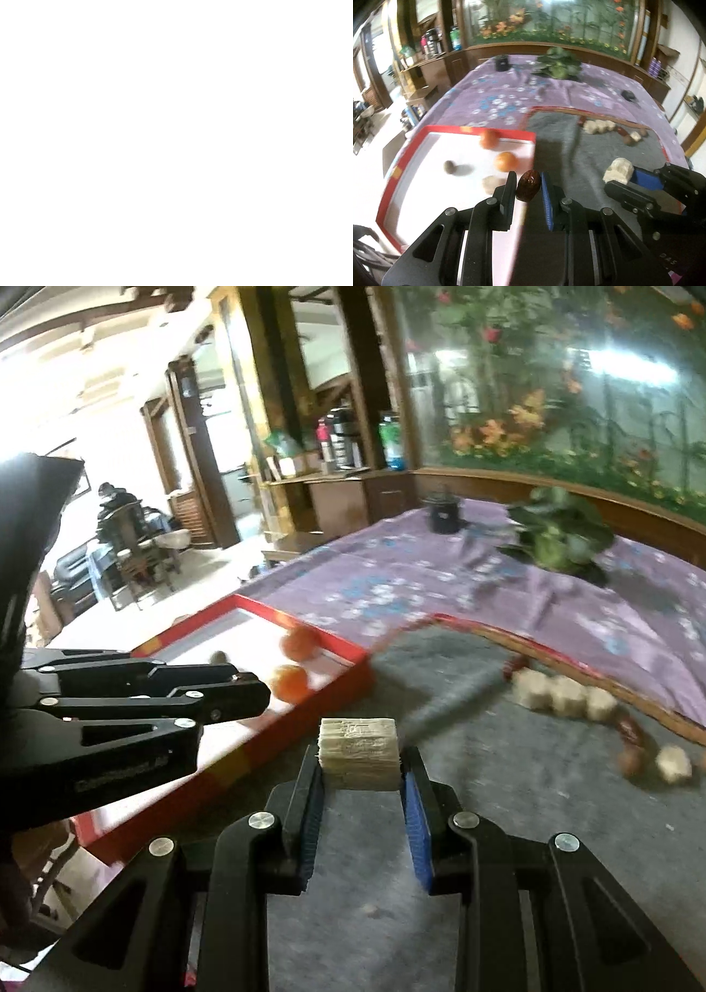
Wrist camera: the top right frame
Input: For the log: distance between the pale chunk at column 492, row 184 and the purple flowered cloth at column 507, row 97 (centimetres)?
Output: approximately 26.0 cm
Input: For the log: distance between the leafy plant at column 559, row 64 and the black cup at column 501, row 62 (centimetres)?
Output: approximately 22.7 cm
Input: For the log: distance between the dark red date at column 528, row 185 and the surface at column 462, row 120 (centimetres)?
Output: approximately 26.7 cm
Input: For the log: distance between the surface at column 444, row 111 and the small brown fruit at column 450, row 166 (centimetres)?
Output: approximately 22.0 cm
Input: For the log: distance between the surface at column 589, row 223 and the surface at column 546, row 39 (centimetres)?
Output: approximately 142.7 cm
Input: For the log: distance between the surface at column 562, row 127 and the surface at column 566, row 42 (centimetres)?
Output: approximately 123.0 cm
